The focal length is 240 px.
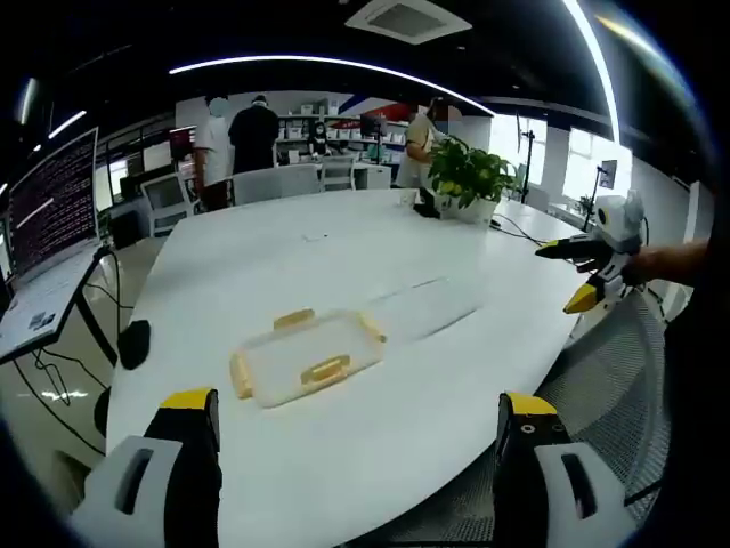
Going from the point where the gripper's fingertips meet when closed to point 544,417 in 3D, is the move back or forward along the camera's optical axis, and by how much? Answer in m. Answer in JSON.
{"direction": "back", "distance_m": 0.055}

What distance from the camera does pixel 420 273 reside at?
494 mm

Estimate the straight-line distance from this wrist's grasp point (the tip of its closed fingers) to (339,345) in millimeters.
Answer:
196

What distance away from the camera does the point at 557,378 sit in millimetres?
266

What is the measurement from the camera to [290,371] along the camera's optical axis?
27.2 cm

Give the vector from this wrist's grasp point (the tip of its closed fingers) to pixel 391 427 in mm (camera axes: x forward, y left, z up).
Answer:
(92, -34, -99)

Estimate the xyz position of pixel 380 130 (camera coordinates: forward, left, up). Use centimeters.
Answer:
(422.7, -39.3, 308.5)

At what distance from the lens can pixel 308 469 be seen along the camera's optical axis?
0.562 feet

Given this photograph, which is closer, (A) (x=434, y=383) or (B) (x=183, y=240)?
(A) (x=434, y=383)

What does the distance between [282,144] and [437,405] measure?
6201 millimetres

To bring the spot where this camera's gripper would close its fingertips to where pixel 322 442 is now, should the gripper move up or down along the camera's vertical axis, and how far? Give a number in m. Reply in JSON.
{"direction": "down", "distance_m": 0.107}

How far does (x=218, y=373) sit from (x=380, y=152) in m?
5.043

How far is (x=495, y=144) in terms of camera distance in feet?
15.932

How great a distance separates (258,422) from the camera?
20.8 centimetres

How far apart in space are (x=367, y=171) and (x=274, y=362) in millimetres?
3569

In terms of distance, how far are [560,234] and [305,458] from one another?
56.82 inches

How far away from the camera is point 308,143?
177.30 inches

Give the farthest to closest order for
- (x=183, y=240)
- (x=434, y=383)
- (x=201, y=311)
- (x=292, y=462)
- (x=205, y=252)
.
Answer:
1. (x=183, y=240)
2. (x=205, y=252)
3. (x=201, y=311)
4. (x=434, y=383)
5. (x=292, y=462)

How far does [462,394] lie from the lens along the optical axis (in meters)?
0.249

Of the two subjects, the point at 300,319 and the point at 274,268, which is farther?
the point at 274,268

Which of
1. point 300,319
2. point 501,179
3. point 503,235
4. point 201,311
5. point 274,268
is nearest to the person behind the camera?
point 300,319

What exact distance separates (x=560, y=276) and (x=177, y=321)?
0.932m

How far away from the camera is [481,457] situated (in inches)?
7.10

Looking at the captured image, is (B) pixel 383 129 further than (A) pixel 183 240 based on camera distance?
Yes

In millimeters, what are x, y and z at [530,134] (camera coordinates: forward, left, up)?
(1573, -1650, 1438)

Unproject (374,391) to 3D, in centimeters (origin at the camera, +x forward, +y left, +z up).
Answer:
(25.7, -1.5, -12.4)

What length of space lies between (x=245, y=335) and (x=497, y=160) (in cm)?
91.6
